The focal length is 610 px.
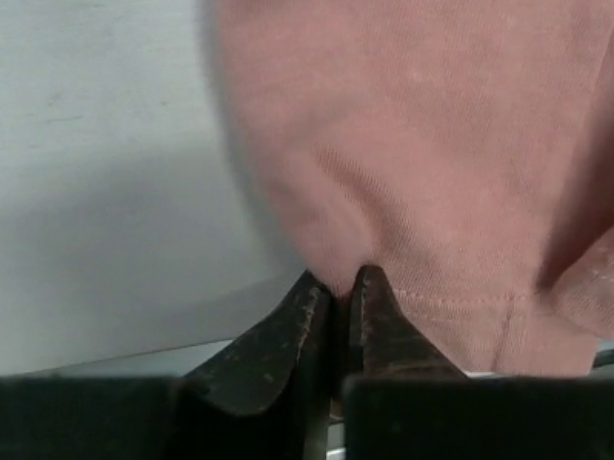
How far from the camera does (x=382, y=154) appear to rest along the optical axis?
13.0cm

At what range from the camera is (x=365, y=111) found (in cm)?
12.6

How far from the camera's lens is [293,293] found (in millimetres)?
123

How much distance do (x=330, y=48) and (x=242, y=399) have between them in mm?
74

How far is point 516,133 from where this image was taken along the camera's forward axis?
13.3cm

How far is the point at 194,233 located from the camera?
0.455 feet

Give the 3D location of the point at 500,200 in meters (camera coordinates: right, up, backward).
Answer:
(0.046, 0.007, -0.140)

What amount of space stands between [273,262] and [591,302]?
0.260 ft

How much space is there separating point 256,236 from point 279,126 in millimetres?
29

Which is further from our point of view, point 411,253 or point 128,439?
point 411,253

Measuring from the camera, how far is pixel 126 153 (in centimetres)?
12.7

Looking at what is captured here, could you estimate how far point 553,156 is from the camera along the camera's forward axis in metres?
0.14

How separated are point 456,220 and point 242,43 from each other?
0.205ft

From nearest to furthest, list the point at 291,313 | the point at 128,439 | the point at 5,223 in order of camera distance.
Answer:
the point at 128,439
the point at 291,313
the point at 5,223

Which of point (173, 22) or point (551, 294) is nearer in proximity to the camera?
point (173, 22)

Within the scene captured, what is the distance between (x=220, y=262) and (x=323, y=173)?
0.03 metres

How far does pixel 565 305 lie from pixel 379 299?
0.199 feet

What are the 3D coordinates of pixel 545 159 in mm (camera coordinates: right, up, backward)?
(56, 17, -137)

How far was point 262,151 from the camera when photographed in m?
0.13

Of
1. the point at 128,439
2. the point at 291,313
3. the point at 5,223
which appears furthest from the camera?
the point at 5,223

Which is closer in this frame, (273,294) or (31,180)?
(31,180)

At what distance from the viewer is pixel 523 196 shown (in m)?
0.14

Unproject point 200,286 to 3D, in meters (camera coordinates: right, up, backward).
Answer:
(-0.025, -0.013, -0.146)
